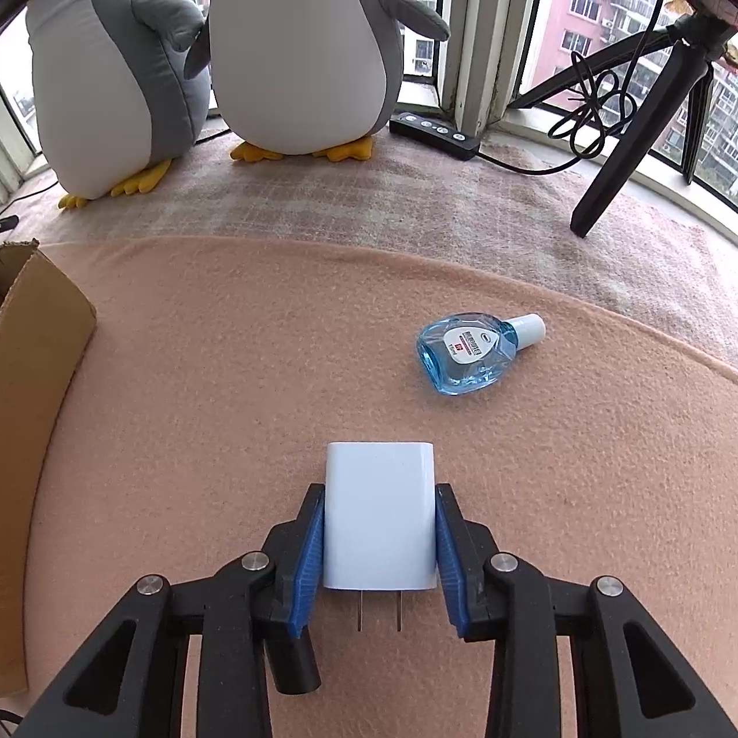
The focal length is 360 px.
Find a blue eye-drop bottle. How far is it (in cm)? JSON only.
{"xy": [467, 353], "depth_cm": 12.6}
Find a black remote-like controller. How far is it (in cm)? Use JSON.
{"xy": [435, 131], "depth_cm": 19.8}
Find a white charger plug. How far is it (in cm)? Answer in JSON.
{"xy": [377, 516], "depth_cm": 10.4}
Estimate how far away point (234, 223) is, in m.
0.18
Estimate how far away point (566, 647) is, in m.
0.10
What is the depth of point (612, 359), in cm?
14.5
